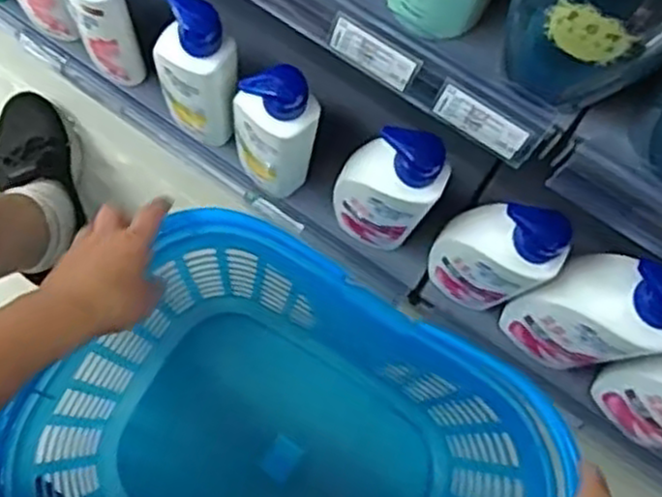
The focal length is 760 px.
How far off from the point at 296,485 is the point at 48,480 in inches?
11.68

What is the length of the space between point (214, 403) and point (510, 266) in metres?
0.38

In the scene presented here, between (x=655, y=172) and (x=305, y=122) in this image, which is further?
(x=305, y=122)

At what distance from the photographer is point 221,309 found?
0.82 meters

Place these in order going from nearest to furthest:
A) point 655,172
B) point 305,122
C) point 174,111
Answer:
point 655,172 < point 305,122 < point 174,111

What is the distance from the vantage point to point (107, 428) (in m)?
0.81

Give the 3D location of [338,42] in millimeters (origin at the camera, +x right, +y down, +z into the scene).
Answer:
(5, -138, 487)

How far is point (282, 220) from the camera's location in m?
0.77

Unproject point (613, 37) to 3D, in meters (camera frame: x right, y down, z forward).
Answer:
(0.137, -0.104, 0.365)

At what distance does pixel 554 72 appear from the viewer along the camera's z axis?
44.9 cm

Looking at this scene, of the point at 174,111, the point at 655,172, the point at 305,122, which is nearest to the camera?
the point at 655,172

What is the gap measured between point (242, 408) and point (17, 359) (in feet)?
1.44

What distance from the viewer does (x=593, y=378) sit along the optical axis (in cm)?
76.2

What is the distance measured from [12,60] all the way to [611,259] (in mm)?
933

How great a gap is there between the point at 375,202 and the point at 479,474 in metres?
0.32

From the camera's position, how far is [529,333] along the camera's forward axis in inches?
27.73

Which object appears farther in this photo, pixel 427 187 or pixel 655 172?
pixel 427 187

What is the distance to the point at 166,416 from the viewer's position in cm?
82.3

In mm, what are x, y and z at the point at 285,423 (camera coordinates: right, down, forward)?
(-50, 183, 850)

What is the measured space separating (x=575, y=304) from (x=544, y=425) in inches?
3.76

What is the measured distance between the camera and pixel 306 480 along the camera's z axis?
0.86m

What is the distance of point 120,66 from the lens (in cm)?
71.6
